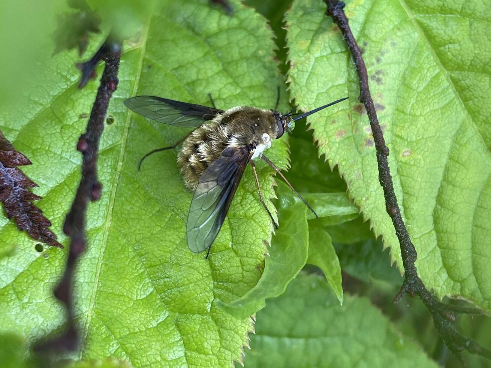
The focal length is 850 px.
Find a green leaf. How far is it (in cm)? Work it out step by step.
Location: (279, 257)
Opposite edges: (249, 315), (304, 205)
Span in pixels = √((304 − 249)² + (315 − 205)²) = 123 px
Actual span ≈ 1.2 cm
Depth = focal length × actual span ÷ span in pixels = 850 × 1.2 ÷ 123 = 8.3 cm
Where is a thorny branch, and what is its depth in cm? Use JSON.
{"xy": [385, 174], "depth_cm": 8.1}
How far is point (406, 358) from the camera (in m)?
0.10
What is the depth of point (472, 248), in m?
0.08
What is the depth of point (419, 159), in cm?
8.4
